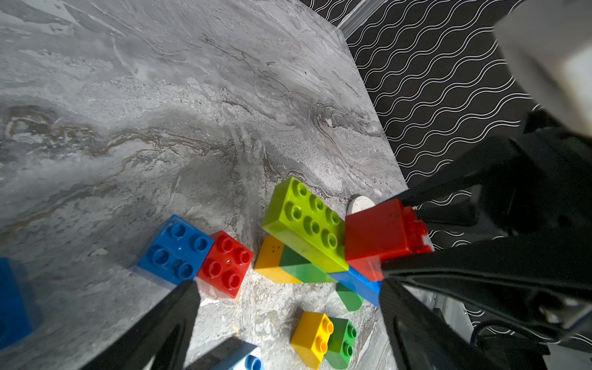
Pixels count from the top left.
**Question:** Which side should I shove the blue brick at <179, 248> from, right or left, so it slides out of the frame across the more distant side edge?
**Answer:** left

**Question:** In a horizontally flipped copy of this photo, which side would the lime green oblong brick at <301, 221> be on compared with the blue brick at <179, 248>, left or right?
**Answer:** left

